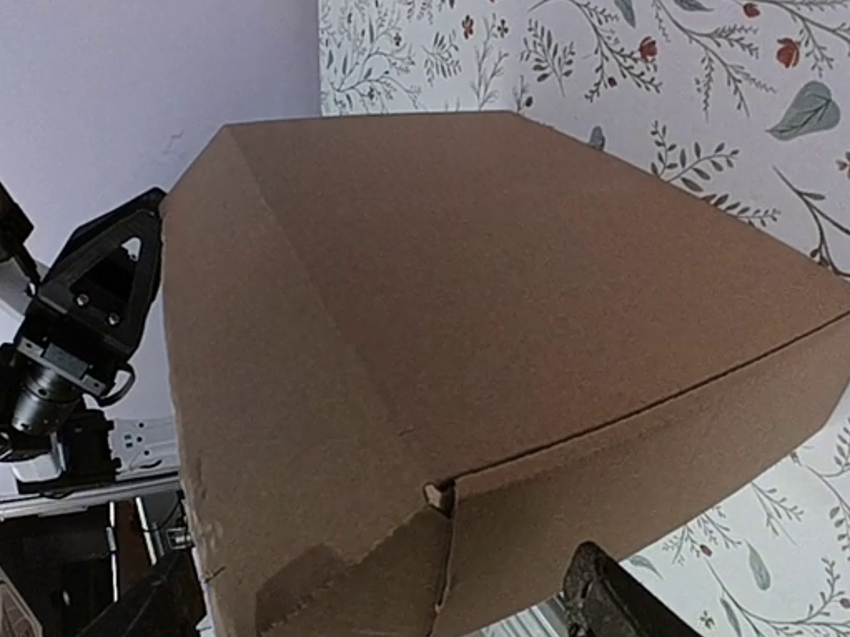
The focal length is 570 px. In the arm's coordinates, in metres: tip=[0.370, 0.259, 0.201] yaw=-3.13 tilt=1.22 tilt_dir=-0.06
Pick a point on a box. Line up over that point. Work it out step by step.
Box: pixel (473, 350)
Spot straight below the gripper: (444, 560)
Gap right in the picture ≈ -0.033 m, after correcting for the viewing angle (in raw pixels, the point is right of the landing spot)
Gap up in the picture ≈ 0.025 m
Picture right, in the arm's axes = (cos(yaw), sin(yaw)) = (cos(-3.13), sin(-3.13)) = (-1.000, -0.012)
Picture up, in the arm's axes = (-sin(yaw), cos(yaw)) = (0.012, -1.000)
Move = gap right × picture right + gap up × picture up = -0.033 × (-1.000, -0.012) + 0.025 × (0.012, -1.000) = (0.033, -0.025) m
Goal = tip + move = (0.370, 0.259) + (0.033, -0.025) = (0.403, 0.234) m
Length of the move = √(0.033² + (-0.025)²) = 0.041 m
Lined up to begin with (within 0.02 m)? 0.041 ≥ 0.02, so no
